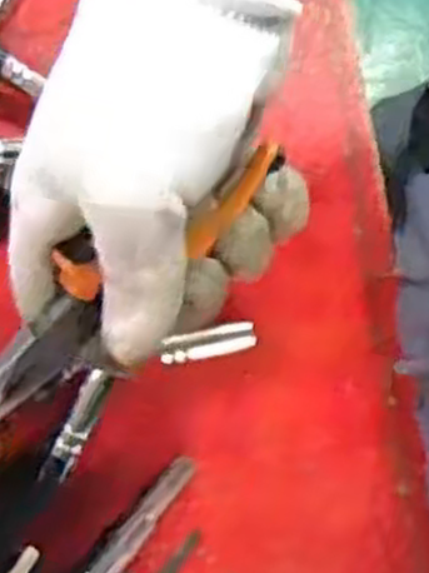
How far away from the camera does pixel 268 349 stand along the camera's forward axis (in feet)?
1.854

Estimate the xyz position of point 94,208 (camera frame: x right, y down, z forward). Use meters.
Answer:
(-0.037, -0.024, 0.300)

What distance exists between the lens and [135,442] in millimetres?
551

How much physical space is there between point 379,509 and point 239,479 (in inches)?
3.03

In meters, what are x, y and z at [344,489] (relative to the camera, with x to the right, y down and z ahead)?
(0.070, 0.109, 0.559)

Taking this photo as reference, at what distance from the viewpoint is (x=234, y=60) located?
305mm

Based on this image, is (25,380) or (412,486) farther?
(412,486)

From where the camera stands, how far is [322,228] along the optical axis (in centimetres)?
57.2

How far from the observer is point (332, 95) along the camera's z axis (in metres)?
0.578

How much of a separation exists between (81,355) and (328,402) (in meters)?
0.245

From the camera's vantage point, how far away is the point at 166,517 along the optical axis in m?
0.543

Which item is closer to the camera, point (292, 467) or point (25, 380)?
point (25, 380)

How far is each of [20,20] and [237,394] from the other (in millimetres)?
249

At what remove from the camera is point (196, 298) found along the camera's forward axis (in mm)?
349

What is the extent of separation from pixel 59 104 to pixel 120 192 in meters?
0.040

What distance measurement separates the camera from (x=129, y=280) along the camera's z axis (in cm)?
31.8

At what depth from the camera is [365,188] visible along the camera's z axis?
0.573 metres

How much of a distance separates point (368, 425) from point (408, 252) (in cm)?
9.8

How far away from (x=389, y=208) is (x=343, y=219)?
0.027 metres

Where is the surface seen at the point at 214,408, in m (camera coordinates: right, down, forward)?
(0.000, 0.067, 0.559)
